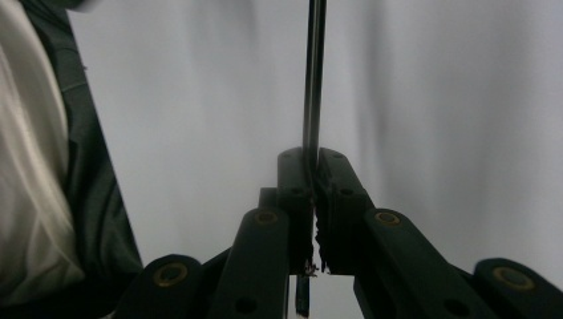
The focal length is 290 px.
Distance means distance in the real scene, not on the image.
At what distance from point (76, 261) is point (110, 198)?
95 millimetres

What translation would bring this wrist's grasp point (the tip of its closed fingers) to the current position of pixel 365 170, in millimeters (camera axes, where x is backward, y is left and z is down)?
(-83, -49, 1)

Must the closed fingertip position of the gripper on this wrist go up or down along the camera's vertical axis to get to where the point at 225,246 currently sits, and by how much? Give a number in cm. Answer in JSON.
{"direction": "down", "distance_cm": 6.2}

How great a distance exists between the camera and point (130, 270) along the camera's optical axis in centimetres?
32.3

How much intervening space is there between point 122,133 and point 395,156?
0.655ft

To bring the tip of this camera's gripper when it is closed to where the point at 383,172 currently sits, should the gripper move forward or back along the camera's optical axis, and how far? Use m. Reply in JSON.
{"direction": "forward", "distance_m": 0.081}

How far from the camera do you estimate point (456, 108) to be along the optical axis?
0.587 feet

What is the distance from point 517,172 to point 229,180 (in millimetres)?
190

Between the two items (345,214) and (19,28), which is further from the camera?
(19,28)

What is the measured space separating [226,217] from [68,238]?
197 mm

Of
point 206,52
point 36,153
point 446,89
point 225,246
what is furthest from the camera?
point 36,153

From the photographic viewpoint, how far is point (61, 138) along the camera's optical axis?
0.260m

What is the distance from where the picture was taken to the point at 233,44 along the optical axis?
0.194 m

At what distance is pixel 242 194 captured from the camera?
0.702 feet

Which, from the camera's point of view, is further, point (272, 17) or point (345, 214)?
point (272, 17)

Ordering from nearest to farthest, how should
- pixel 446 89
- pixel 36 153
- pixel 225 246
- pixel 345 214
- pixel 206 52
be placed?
pixel 345 214
pixel 446 89
pixel 206 52
pixel 225 246
pixel 36 153

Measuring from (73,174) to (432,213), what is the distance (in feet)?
1.017

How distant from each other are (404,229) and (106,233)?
0.314 meters

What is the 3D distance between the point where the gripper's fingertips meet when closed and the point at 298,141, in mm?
89

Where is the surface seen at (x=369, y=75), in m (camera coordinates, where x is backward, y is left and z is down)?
(-0.183, -0.056, -0.053)

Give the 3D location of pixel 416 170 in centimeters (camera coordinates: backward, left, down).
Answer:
(-19.0, -8.9, 0.8)

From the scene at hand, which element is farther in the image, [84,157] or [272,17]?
[84,157]

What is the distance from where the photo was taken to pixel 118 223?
0.288 m

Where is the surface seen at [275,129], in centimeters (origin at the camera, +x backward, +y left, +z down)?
(-20.0, 0.4, -2.0)

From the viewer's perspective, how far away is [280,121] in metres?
0.199

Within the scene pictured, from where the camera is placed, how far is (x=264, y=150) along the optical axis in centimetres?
20.4

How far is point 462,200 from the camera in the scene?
0.189 metres
